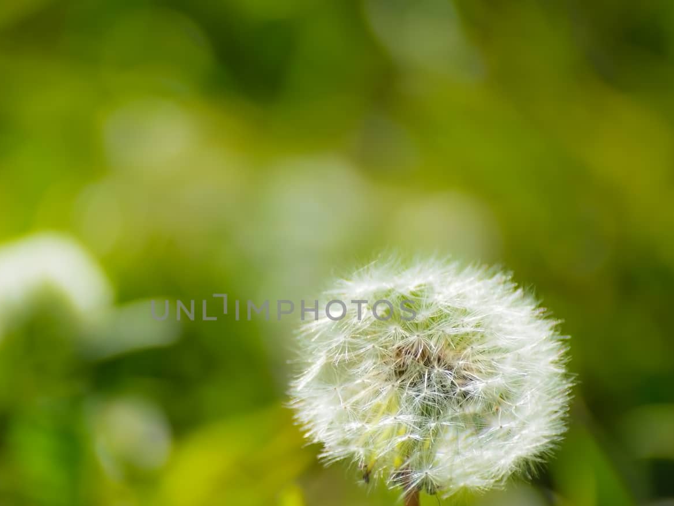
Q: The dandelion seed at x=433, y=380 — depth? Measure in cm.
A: roughly 18.8 cm
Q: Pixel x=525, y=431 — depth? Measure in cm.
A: roughly 19.1 cm
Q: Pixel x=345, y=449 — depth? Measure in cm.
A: roughly 18.5 cm
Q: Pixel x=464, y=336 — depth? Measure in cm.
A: roughly 19.7 cm
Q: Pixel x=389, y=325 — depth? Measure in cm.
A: roughly 19.6 cm
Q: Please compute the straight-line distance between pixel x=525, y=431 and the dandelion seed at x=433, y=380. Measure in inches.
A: roughly 0.7 in
